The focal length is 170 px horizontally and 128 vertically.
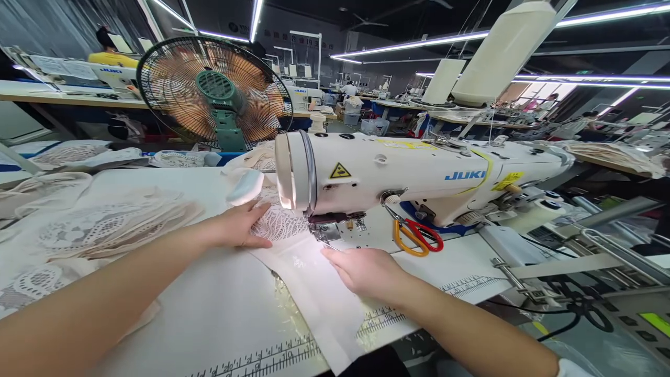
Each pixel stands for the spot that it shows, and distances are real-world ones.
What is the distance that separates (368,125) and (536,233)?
11.147ft

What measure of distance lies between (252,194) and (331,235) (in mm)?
226

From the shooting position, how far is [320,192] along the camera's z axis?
155 millimetres

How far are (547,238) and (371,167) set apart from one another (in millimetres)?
592

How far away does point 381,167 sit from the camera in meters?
0.169

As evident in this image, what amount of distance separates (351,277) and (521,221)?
1.435ft

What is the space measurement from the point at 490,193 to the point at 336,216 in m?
0.262

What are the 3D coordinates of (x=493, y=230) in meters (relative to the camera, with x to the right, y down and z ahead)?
(0.336, 0.123, 0.371)

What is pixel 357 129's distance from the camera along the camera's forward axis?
3.767 metres

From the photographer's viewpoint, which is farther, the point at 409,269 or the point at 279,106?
the point at 279,106

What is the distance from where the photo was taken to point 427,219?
0.360 metres

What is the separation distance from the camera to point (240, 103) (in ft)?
2.013

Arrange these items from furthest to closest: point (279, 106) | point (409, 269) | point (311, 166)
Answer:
point (279, 106), point (409, 269), point (311, 166)

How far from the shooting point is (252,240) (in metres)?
0.264

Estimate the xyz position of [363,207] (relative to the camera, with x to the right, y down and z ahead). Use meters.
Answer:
(0.028, 0.035, 0.237)

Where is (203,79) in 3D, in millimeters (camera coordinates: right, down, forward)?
(-399, -414, 473)

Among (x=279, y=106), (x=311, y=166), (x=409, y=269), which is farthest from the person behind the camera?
(x=279, y=106)

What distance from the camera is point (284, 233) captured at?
12.04 inches

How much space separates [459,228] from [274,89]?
3.048 ft

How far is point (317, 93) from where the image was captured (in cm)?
138.5

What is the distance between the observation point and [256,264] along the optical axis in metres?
0.258
